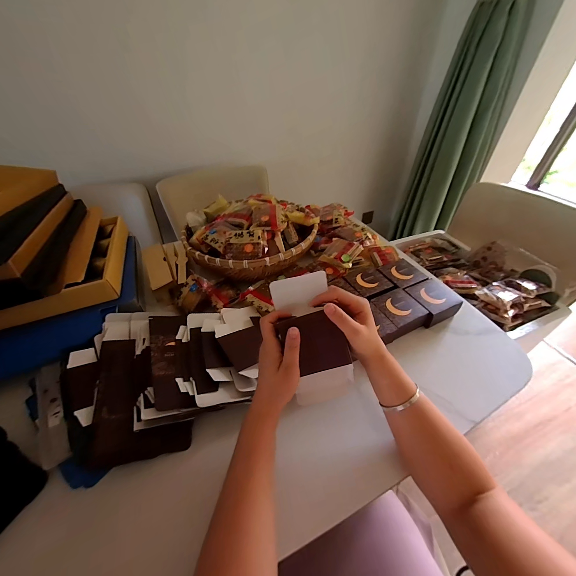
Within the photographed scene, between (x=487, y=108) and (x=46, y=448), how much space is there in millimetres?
1607

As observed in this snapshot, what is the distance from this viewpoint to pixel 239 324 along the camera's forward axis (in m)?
0.533

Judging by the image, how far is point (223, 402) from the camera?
1.360 ft

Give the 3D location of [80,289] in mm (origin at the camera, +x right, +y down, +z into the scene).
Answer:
(-399, 3, 498)

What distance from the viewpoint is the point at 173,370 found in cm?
43.9

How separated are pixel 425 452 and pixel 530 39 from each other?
1.368m

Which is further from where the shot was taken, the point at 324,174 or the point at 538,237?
the point at 324,174

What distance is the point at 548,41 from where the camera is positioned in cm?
87.6

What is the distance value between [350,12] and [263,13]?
0.377 m

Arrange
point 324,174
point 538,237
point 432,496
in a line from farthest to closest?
point 324,174, point 538,237, point 432,496

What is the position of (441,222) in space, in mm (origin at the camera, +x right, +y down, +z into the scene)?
(760, -326, 1285)

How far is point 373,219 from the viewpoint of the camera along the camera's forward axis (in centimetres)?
164.5

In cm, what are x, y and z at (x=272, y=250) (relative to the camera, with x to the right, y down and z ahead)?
(-3.7, -8.8, 60.8)

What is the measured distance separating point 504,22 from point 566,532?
171.1 centimetres

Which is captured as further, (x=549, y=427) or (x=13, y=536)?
(x=549, y=427)

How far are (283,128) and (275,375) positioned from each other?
142.9 cm

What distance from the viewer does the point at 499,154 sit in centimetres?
109.4

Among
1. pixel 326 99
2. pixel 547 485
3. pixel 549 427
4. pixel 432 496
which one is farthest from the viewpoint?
pixel 326 99

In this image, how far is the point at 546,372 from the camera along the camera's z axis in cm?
117.6

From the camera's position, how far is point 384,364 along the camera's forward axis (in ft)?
1.222

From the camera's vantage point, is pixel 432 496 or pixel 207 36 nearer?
pixel 432 496

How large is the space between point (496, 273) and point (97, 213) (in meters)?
1.164

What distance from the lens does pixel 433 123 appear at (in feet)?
3.790
